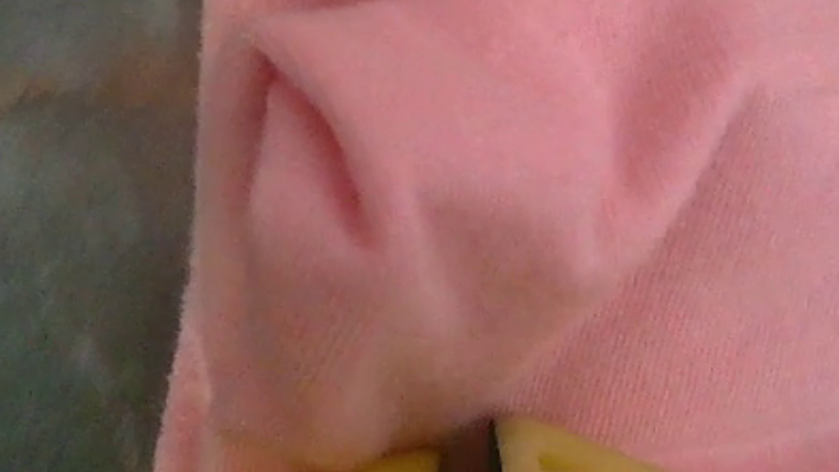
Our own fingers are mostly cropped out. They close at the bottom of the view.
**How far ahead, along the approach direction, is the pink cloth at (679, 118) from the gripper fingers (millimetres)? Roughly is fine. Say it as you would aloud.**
sixteen millimetres

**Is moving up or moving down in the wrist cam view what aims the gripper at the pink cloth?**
up

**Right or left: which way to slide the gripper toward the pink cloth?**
right

